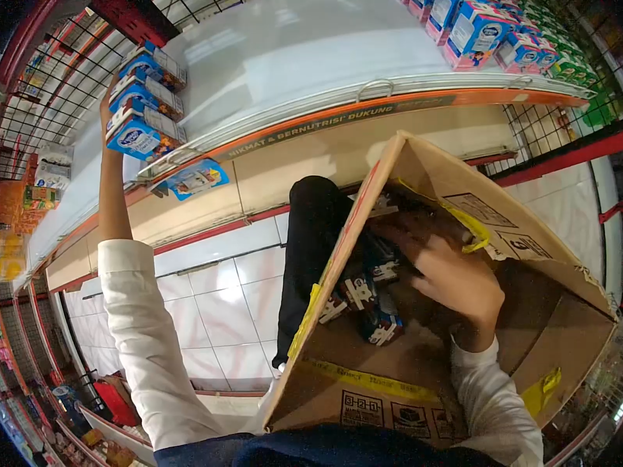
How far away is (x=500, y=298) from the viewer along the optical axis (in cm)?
17.7

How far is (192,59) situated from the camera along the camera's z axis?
0.914ft

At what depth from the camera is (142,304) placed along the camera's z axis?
23.2 cm

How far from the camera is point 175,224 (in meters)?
0.685

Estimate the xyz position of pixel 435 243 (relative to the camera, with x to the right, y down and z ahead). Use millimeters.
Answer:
(114, 9, 199)

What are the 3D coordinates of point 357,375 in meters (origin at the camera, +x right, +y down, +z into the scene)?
(0.051, 0.161, 0.234)

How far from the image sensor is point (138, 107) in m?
0.185

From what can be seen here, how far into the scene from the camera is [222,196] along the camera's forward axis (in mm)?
647

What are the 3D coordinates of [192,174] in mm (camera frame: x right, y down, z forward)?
(-174, -86, 312)

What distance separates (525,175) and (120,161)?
3.986 ft

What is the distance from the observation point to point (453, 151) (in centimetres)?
57.7

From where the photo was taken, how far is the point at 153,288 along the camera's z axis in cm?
26.2

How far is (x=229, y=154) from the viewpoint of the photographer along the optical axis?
0.980 ft
